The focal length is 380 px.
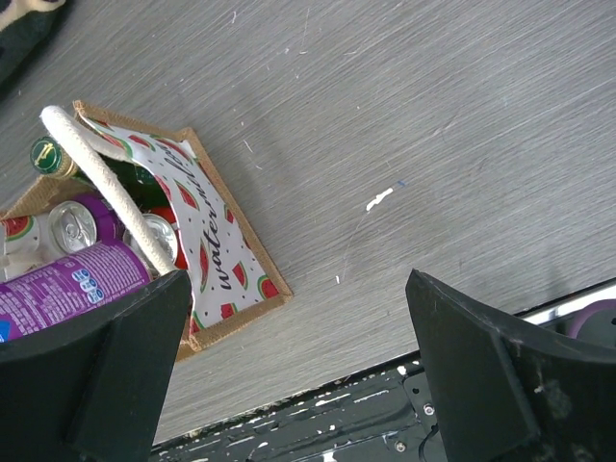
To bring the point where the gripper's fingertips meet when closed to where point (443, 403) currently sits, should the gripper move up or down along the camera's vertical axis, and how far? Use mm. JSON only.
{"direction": "down", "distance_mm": 33}

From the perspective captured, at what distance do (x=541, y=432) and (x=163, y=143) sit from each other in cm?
35.9

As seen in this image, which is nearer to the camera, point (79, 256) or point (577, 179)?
point (79, 256)

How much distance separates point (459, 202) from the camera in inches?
13.78

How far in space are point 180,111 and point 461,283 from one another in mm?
350

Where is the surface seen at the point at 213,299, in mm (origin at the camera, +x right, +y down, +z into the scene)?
(-72, 52, 305)

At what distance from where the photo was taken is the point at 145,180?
312 mm

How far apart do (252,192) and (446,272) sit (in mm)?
213

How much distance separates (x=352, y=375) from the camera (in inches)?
15.77

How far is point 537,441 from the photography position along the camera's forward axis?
0.225 feet

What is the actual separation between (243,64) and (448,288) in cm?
35.9

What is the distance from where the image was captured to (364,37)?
36.2 cm

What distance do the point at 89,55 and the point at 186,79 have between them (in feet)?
0.460

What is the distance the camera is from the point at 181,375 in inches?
17.91

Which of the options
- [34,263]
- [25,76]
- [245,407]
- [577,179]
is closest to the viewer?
[577,179]

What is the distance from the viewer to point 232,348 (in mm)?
432

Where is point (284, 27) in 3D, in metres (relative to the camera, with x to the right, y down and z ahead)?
(-0.019, -0.212, 0.384)

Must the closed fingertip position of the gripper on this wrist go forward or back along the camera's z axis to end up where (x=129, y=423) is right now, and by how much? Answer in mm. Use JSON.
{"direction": "back", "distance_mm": 49}

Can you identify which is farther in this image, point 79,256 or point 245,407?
point 245,407

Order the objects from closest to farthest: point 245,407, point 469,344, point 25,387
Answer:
point 25,387 → point 469,344 → point 245,407

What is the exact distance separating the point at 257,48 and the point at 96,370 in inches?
15.05

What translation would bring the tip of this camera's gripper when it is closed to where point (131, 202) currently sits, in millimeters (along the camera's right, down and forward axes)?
(-83, -34, 38)

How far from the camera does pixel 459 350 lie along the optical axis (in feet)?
0.327

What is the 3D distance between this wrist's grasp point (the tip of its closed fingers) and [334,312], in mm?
254

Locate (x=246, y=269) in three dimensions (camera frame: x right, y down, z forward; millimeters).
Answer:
(-57, 34, 384)

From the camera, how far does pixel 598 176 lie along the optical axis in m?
0.317
